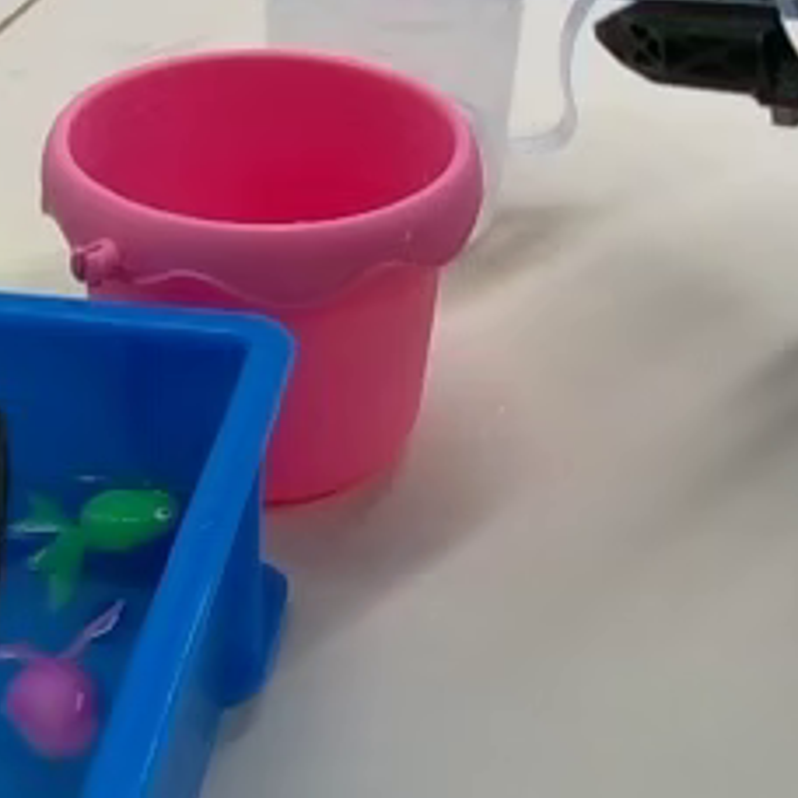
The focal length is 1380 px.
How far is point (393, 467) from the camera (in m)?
0.379
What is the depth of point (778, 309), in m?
0.420
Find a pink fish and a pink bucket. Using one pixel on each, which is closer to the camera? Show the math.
Pink fish: at (54, 694), depth: about 28.5 cm
Pink bucket: at (302, 187), depth: about 38.8 cm
Compare the depths: 28.5 < 38.8
Closer to the camera: pink fish
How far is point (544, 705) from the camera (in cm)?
31.3
